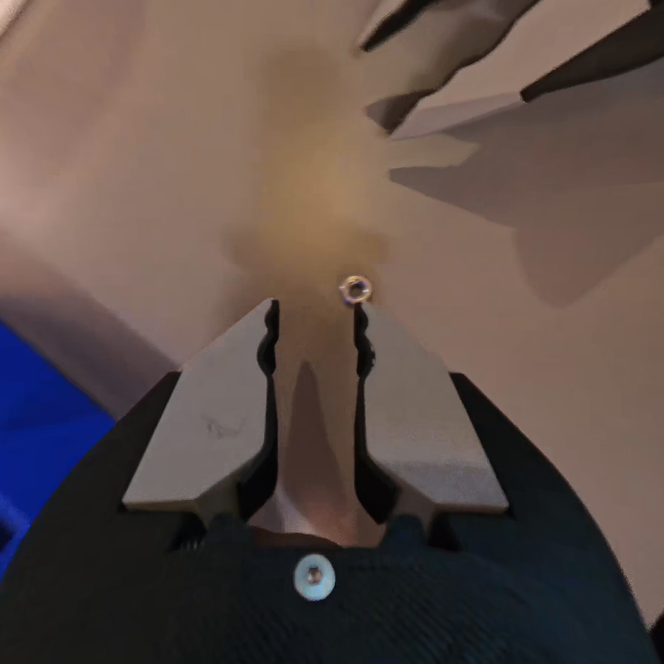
Q: Depth estimate for the surface at x=506, y=378, please. (Unit: centimetres) Leave out the unit.
A: 20.6
Q: Between the surface at x=364, y=372 and the surface at x=28, y=374, which is at greater depth?
A: surface at x=28, y=374
Q: Depth estimate for the surface at x=588, y=215, please. (Unit: centimetres) Leave out the unit.
A: 20.7
Q: Report the depth value at the surface at x=490, y=312. (Unit: centimetres) Leave out the unit.
A: 20.8
Q: Not the pixel distance, the real one: how far is the surface at x=28, y=374 from the surface at x=340, y=65? (Unit: centimetres) Leave out the unit.
A: 26.2
